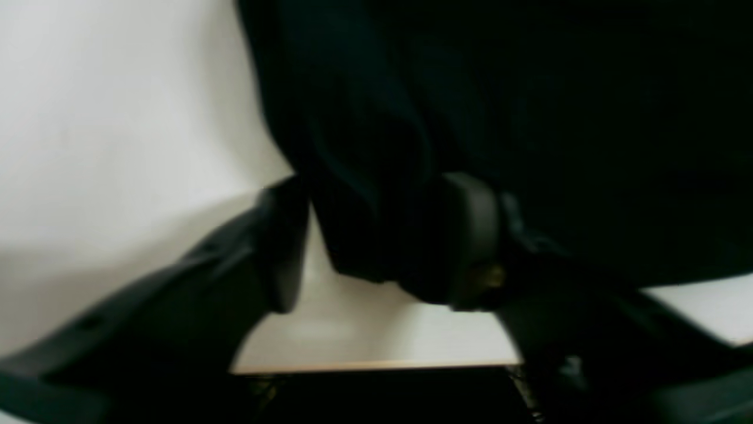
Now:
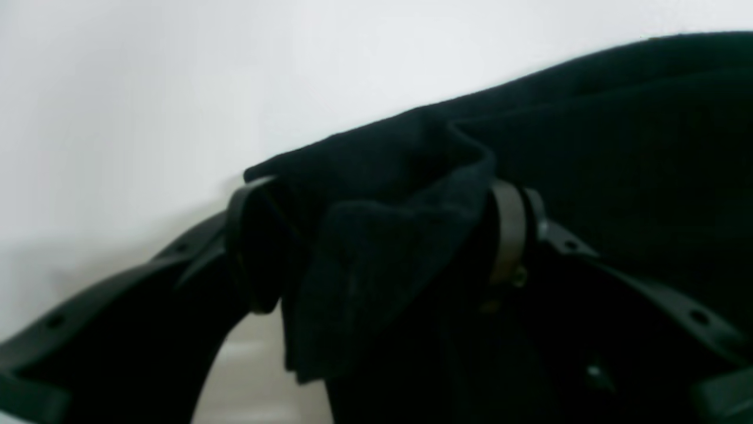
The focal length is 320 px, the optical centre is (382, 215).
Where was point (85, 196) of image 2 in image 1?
out of view
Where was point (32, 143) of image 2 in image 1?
out of view
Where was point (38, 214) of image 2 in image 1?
out of view
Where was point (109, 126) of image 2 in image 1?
out of view
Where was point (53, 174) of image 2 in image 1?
out of view
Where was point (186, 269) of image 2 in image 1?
on the gripper
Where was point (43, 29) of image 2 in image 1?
out of view
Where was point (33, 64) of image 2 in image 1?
out of view
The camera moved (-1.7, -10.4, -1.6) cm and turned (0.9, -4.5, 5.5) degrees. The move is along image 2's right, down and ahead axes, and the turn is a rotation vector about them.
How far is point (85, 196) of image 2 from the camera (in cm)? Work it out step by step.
Same point in image 1: out of view, so can't triangulate
Depth by eye: about 14.4 cm
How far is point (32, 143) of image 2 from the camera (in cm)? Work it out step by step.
Same point in image 1: out of view, so can't triangulate
Depth by eye: about 14.9 cm
